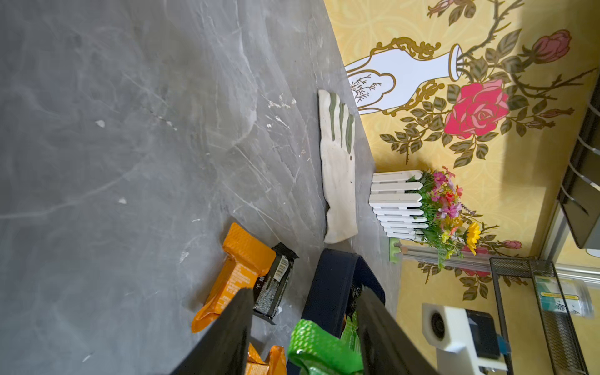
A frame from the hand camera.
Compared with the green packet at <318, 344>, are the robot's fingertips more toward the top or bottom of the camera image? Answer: top
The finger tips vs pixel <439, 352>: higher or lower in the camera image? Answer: higher
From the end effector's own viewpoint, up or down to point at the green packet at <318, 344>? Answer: down
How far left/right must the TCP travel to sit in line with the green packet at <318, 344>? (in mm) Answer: right by 13
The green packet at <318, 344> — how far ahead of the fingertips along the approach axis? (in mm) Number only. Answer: 25
